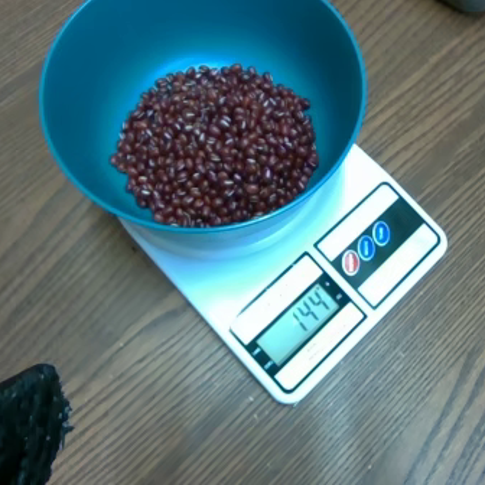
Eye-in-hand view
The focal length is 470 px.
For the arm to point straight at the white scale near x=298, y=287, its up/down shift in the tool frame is 9 centimetres down.
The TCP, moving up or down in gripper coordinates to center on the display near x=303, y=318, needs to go 10 centimetres down.
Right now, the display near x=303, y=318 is 19 centimetres from the gripper tips.
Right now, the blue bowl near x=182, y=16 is 27 centimetres from the gripper tips.
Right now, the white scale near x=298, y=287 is 20 centimetres from the gripper tips.
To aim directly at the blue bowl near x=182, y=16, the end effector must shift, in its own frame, up.
